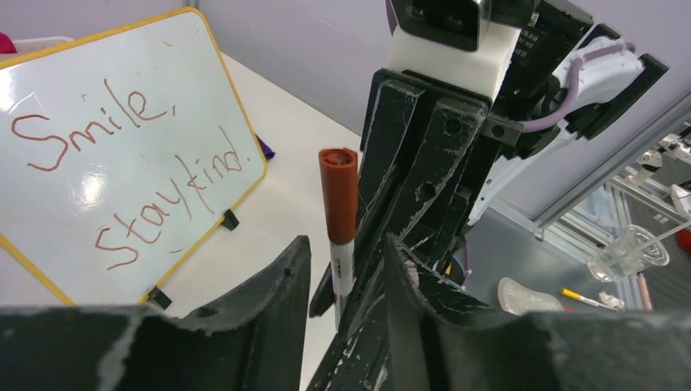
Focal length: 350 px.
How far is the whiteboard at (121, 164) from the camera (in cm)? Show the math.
Physical size: about 28.4 cm
Opposite edges: (84, 38), (156, 281)
Apparent size = sqrt((156 - 84)^2 + (281 - 38)^2) = 253 px
Distance from the camera = focal length * physical size / apparent size = 350 * 28.4 / 253 = 39.3 cm
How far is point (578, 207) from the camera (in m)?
0.95
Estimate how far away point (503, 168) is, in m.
0.49
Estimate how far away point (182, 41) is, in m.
0.46
